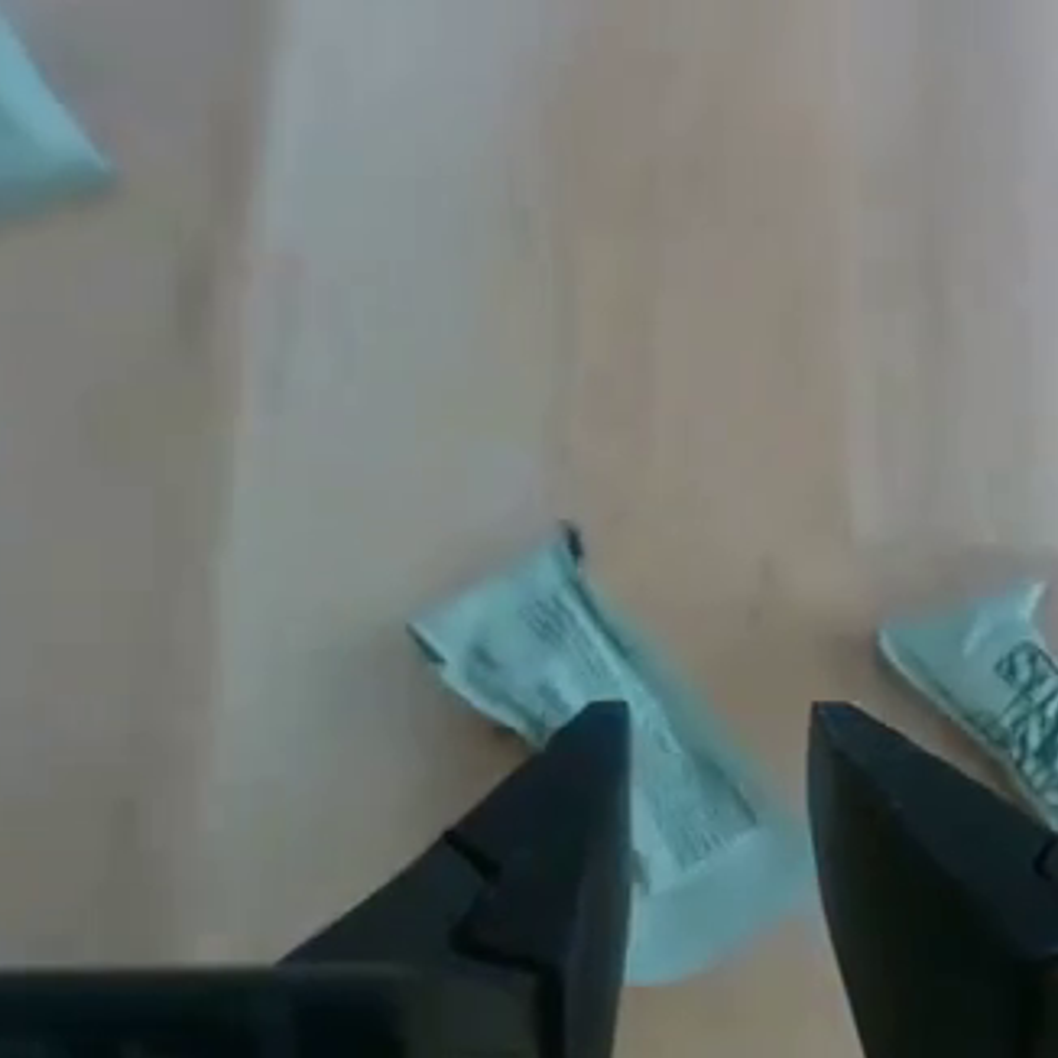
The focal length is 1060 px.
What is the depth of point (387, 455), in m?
0.148
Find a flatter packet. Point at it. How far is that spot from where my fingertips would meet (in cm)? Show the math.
Where the fingertips would meet: at (744, 758), depth: about 10.9 cm
Flatter packet: at (530, 647), depth: about 13.8 cm
Forward = object depth - fingertip depth = 13.8 - 10.9 = 2.9 cm
Right of the fingertips: about -2.5 cm
Down from the fingertips: about -0.9 cm
Total distance = sqrt(forward^2 + right^2 + down^2) = sqrt(2.9^2 + (-2.5)^2 + (-0.9)^2) = 3.9 cm
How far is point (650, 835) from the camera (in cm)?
13.3
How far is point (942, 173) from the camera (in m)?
0.179
